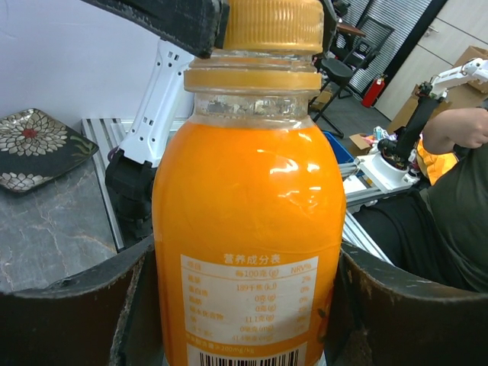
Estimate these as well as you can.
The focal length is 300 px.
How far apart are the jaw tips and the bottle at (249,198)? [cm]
It measures 7.5 cm.
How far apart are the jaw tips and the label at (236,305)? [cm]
It measures 7.1 cm.
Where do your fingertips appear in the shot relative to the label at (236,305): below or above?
The fingertips appear above the label at (236,305) in the shot.
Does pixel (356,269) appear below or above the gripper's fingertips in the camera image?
In the camera image, pixel (356,269) is below the gripper's fingertips.
